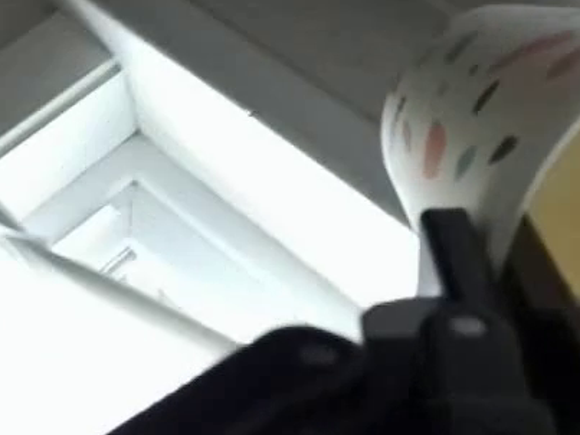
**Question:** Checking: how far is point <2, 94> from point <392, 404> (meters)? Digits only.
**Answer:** 0.733

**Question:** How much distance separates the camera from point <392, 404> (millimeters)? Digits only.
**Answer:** 123

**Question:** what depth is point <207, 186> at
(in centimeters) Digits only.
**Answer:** 87.2

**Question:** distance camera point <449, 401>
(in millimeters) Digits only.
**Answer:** 106

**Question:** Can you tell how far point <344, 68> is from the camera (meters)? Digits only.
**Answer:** 0.745

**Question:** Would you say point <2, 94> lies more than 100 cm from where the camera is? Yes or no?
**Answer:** no

